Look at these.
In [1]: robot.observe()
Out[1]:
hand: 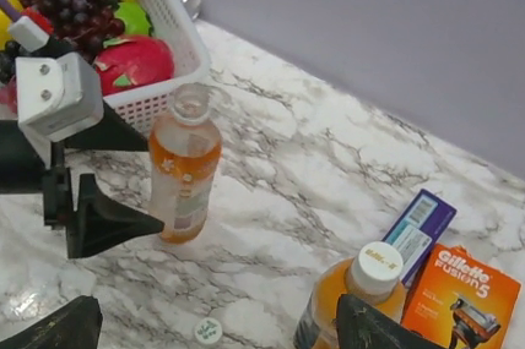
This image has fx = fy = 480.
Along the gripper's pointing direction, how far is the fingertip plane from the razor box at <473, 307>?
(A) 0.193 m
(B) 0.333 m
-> (A) 0.193 m
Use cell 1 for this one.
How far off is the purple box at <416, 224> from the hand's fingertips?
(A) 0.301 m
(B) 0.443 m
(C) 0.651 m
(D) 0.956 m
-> (B) 0.443 m
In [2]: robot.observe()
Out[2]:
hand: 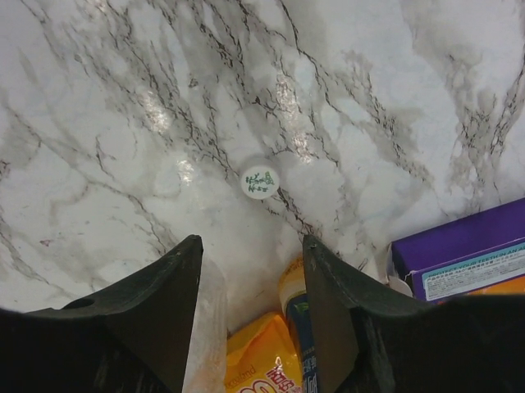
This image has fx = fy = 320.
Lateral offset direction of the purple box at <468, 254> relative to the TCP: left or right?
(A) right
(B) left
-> (A) right
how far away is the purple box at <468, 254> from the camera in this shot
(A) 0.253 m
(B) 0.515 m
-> (A) 0.253 m
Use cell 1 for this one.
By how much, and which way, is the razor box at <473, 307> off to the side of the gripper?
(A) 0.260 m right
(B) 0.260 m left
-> (A) 0.260 m right
